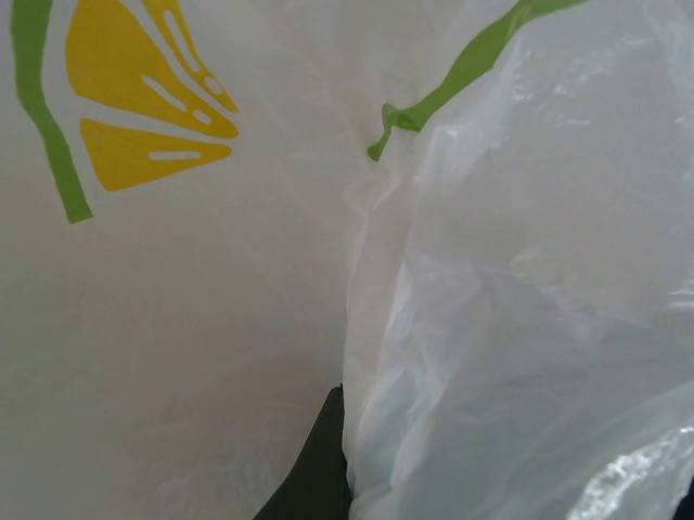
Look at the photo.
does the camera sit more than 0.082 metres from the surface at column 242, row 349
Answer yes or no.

yes

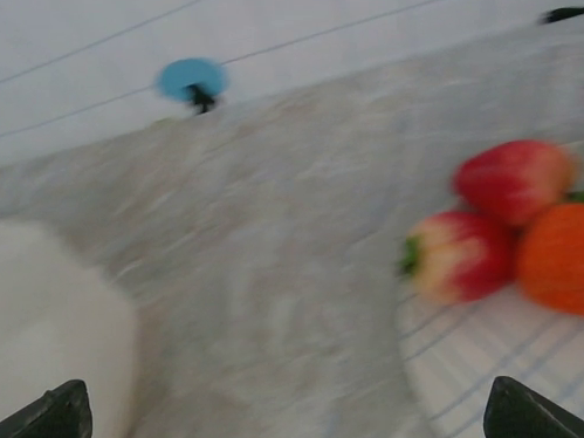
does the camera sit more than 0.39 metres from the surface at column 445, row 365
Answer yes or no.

no

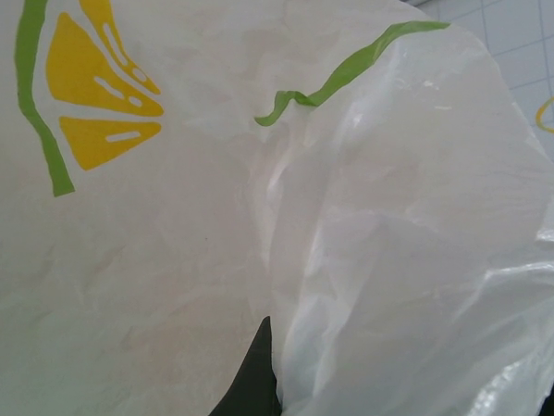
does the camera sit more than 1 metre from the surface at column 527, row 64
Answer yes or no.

no

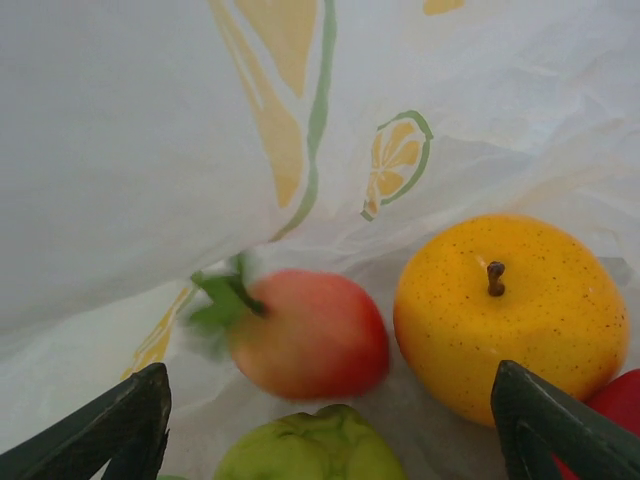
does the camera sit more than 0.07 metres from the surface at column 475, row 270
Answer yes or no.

yes

